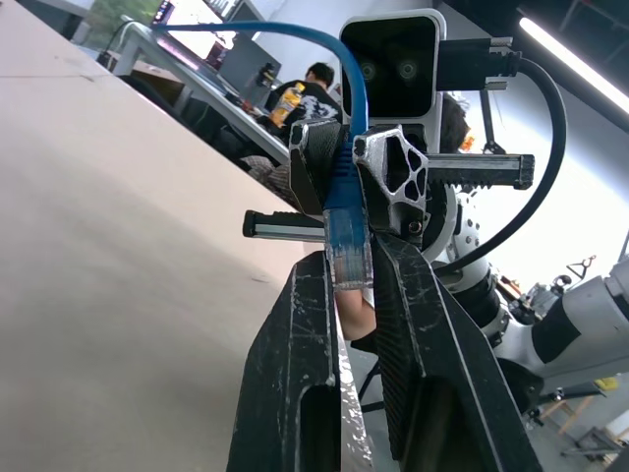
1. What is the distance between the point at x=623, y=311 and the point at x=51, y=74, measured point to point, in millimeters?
572 mm
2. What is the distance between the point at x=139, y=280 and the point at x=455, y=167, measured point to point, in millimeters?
196 mm
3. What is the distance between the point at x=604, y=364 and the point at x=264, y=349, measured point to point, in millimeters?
322 mm
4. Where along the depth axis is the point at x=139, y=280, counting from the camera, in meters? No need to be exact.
0.24 m
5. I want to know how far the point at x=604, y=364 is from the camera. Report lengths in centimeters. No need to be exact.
28 cm
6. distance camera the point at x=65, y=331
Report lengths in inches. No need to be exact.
7 in
